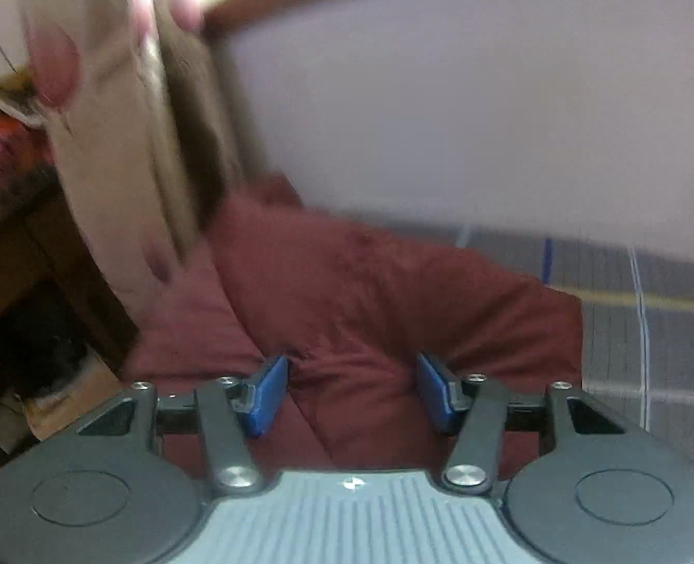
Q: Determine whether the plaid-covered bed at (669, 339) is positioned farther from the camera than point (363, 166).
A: no
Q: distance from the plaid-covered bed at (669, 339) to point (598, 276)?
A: about 4.4 inches
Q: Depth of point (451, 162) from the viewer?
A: about 17.4 inches
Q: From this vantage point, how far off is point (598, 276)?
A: about 13.9 inches
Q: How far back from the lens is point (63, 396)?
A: about 28.2 inches
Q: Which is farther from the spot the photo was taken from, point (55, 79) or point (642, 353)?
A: point (55, 79)
